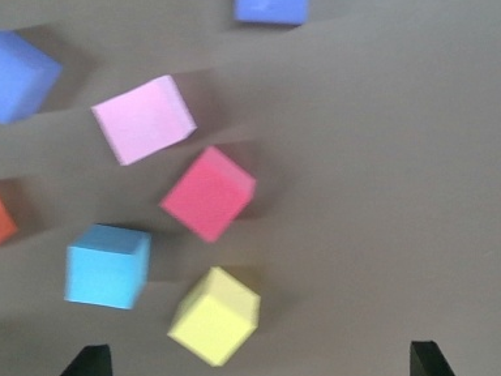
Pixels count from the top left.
1. Compared with panning left, does panning the camera right carry more or less chance of the blue cube at [7, 77] blocking the middle of the view?
less
2. If the blue cube at [7, 77] were pushed sideways toward the image's middle, would it go left or right?
right
3. In the camera's view, which way, right or left, should the pink cube at [215, 188] be pushed to move it toward the gripper?
right
